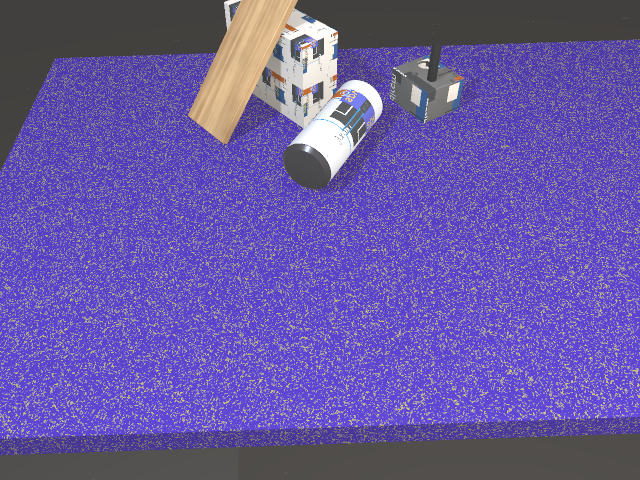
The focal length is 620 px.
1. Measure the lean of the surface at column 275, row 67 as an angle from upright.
0 degrees
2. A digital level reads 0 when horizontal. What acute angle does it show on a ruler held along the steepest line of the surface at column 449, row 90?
89 degrees
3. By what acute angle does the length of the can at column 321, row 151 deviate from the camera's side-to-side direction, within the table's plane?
63 degrees
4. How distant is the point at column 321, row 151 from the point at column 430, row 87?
17.0 centimetres
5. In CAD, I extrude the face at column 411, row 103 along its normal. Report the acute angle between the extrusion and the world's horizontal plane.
0 degrees
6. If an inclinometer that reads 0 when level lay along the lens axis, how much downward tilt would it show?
46 degrees
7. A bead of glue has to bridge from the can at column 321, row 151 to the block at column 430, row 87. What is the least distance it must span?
4.3 centimetres
